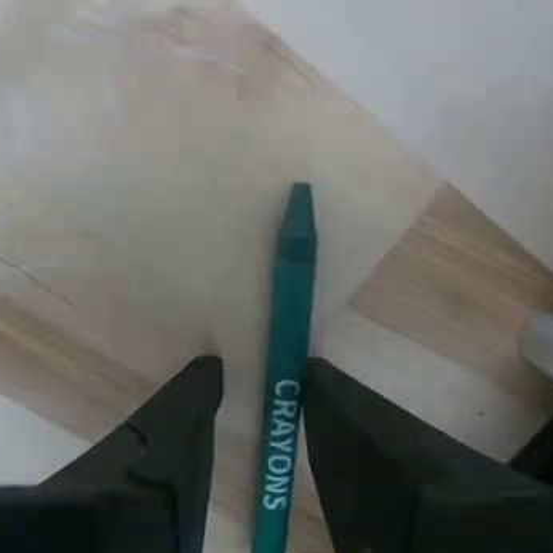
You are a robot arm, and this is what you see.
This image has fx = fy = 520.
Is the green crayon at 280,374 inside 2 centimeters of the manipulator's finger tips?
Yes.

